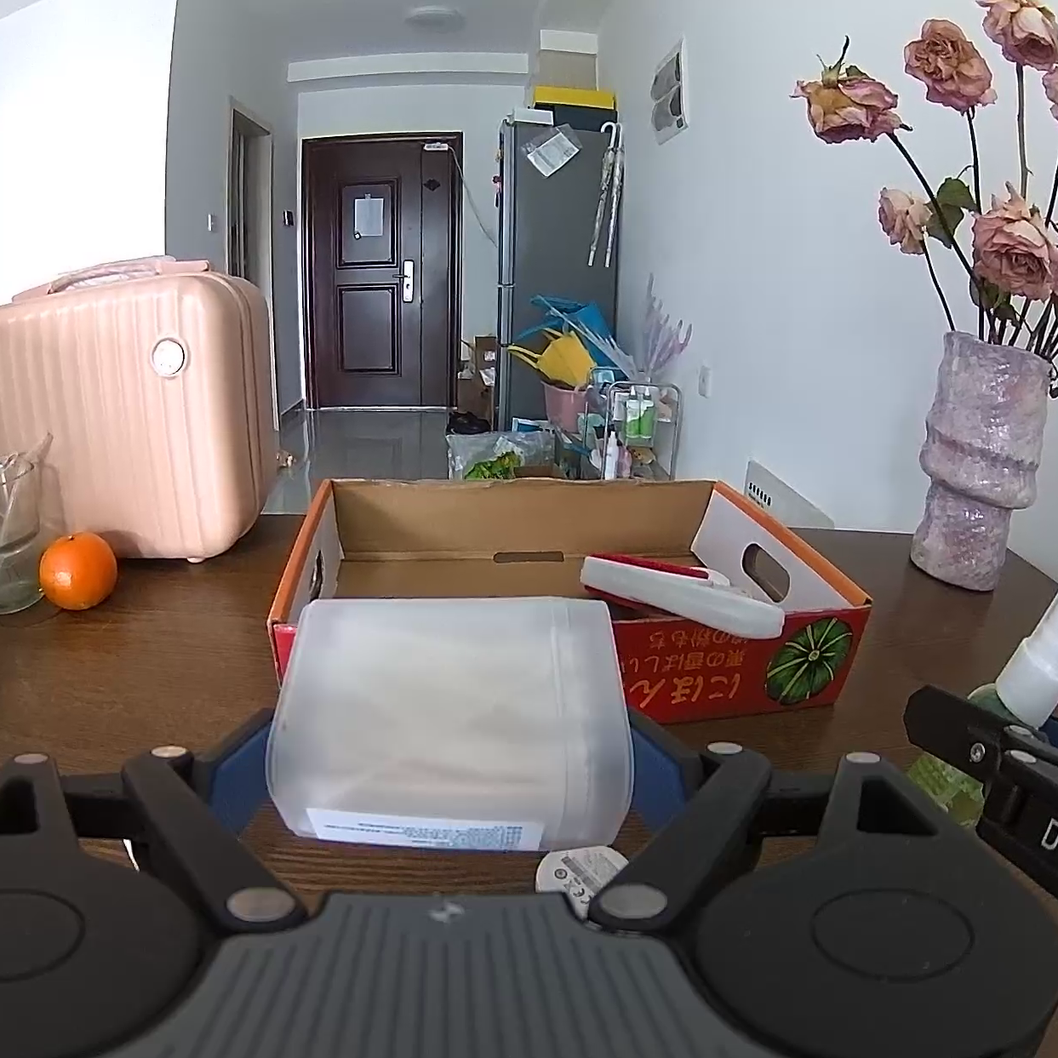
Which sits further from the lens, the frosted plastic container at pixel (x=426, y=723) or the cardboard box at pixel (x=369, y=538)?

The cardboard box

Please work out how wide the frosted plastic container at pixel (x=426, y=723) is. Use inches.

Around 3.0 inches

